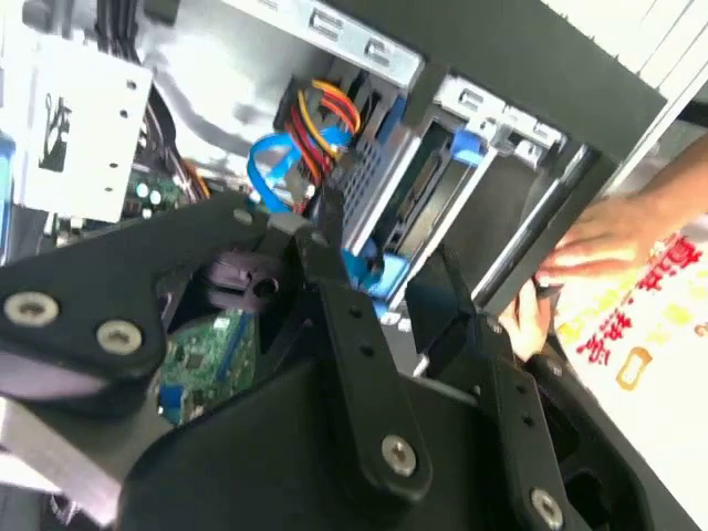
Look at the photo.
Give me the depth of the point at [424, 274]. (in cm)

Estimated at 14.8 cm.

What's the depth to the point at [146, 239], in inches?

3.3 in or so.

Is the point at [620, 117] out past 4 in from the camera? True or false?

True.

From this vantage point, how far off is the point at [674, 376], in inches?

About 23.9 in.

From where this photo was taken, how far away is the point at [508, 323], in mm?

About 508 mm from the camera.

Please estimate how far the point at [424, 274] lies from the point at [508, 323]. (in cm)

It comes to 39.8 cm.

